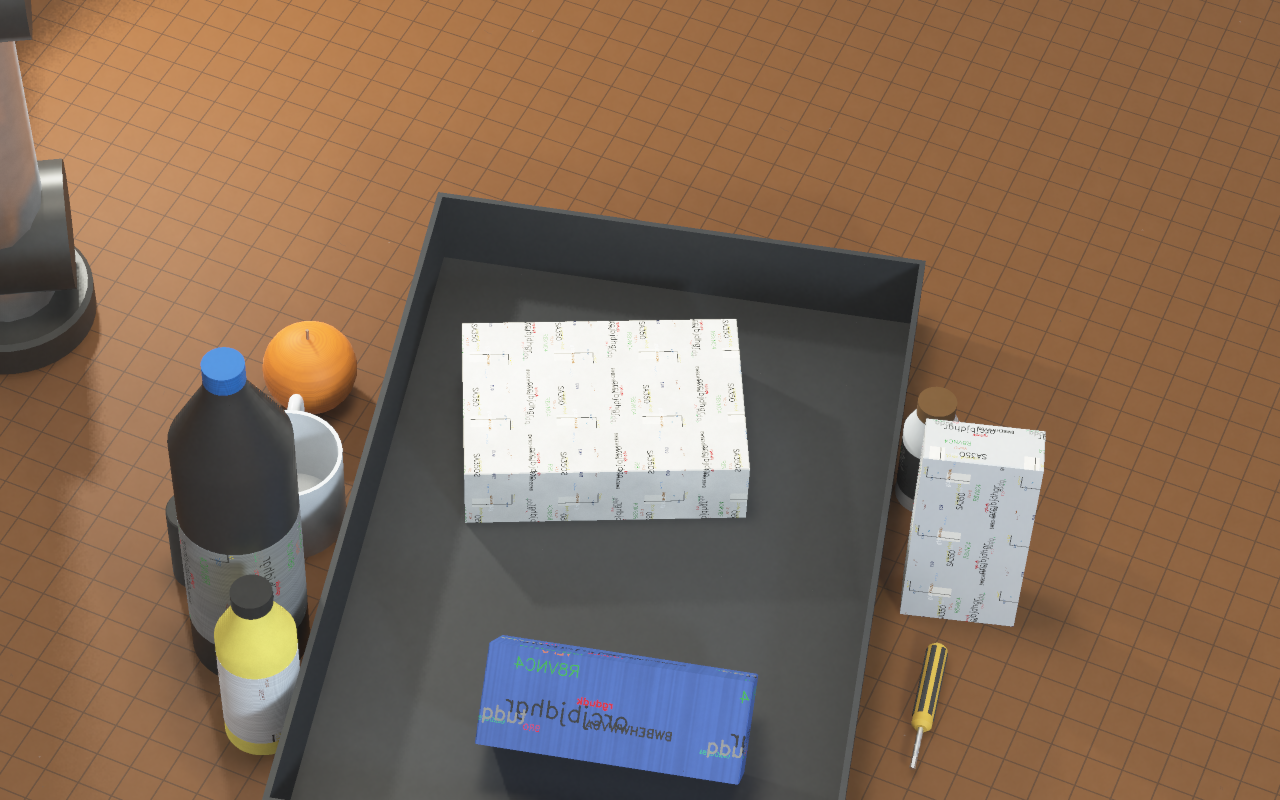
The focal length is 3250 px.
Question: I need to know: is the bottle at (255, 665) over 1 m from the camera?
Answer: yes

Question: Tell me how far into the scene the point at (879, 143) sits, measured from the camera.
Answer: 2.80 m, roughly.

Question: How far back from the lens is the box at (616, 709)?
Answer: Its depth is about 2.31 m.

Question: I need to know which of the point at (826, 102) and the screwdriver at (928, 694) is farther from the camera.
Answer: The point at (826, 102) is further away.

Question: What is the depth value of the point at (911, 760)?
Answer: It's roughly 2.38 m from the lens.

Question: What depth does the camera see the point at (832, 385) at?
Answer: It's roughly 2.62 m from the lens.

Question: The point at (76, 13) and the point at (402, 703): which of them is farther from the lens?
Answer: The point at (76, 13), I'd say.

